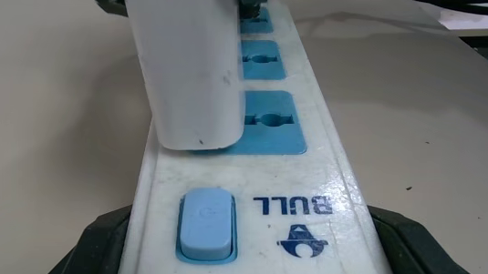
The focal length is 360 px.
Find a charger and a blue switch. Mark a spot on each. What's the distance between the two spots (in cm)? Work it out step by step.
Charger: pixel (185, 59), depth ≈ 7.4 cm
Blue switch: pixel (205, 226), depth ≈ 7.8 cm
Gap in the image plane ≈ 3.5 cm
Depth gap = 7.8 - 7.4 = 0.4 cm
Total distance = sqrt(gap in the image plane^2 + depth gap^2) = sqrt(3.5^2 + 0.4^2) = 3.5 cm
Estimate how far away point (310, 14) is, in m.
0.25
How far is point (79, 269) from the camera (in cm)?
7.0
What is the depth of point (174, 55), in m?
0.07
